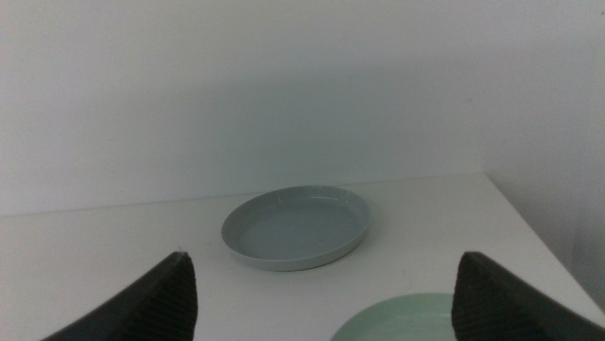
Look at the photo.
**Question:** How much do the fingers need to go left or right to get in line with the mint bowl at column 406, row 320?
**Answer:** right 8.5 cm

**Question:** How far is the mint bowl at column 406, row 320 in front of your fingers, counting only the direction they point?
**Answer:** 21.1 cm

